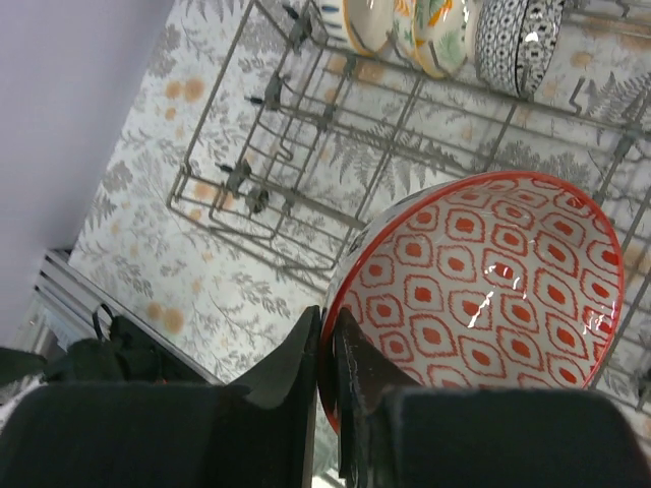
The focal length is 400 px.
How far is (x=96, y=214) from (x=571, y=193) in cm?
72.2

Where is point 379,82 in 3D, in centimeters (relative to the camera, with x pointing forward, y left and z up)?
(50.1, -6.4, 21.0)

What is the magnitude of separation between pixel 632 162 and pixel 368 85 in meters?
0.30

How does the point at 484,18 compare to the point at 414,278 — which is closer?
the point at 414,278

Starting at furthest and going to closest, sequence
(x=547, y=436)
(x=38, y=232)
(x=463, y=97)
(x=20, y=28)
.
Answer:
(x=38, y=232) > (x=20, y=28) > (x=463, y=97) > (x=547, y=436)

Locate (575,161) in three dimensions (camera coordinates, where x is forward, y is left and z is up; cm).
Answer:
(41.5, -25.9, 9.2)

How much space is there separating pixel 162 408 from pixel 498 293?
180 millimetres

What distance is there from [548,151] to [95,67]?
671 millimetres

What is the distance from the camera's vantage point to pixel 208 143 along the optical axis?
1.959ft

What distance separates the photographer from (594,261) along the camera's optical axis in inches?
6.61

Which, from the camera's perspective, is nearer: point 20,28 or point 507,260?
point 507,260

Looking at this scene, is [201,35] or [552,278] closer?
[552,278]

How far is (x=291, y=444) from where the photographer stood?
0.06m

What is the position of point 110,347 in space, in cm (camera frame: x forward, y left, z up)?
(51.3, 28.4, -12.8)

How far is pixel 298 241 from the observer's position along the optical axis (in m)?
0.53

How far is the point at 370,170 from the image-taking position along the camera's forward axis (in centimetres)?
50.1

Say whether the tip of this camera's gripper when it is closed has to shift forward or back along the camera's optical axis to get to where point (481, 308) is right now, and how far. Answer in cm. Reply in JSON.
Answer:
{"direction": "forward", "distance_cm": 3.8}

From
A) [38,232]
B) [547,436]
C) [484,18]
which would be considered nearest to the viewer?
[547,436]

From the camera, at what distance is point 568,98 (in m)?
0.42

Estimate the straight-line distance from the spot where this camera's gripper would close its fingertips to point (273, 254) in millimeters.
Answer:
404

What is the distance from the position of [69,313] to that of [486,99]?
28.81 inches

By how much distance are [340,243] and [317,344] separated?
0.42 metres

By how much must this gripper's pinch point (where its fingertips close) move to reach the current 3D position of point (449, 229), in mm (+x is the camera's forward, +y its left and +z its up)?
(32, -55, 27)

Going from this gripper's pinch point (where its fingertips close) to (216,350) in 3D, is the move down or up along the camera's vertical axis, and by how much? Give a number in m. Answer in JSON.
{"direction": "down", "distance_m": 0.128}

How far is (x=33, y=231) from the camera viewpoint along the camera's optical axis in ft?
2.21

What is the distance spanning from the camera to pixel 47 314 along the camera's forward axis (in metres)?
0.71

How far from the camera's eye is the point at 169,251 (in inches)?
24.13
